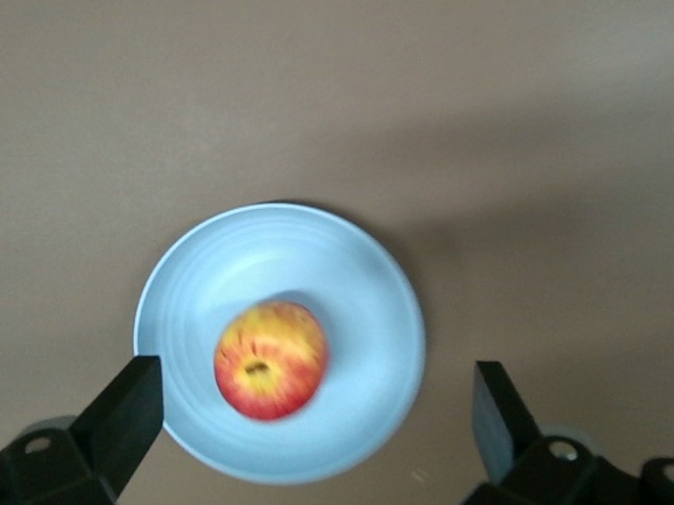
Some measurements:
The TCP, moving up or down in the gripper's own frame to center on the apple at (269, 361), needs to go 6 centimetres down.
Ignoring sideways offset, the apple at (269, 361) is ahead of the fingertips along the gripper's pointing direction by 16 centimetres.
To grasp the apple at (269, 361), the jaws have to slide left.
